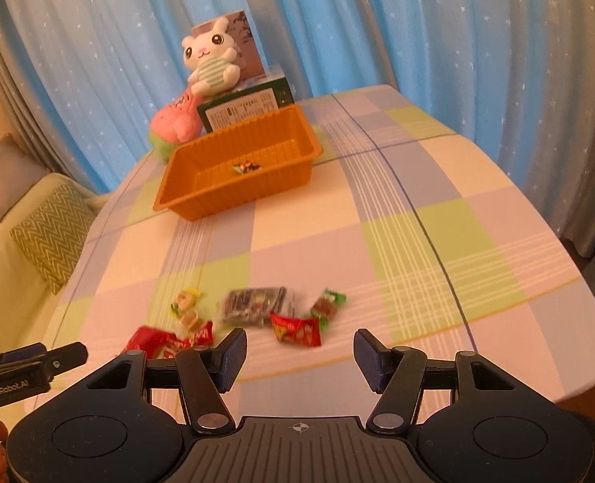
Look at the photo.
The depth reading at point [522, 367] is 18.7 cm.
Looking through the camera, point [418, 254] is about 30.9 cm away.
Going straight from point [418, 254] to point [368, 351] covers 23.3 cm.
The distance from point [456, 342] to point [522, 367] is 6.9 cm.
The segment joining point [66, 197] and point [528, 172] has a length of 194.5 cm.
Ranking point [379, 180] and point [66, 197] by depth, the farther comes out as point [66, 197].
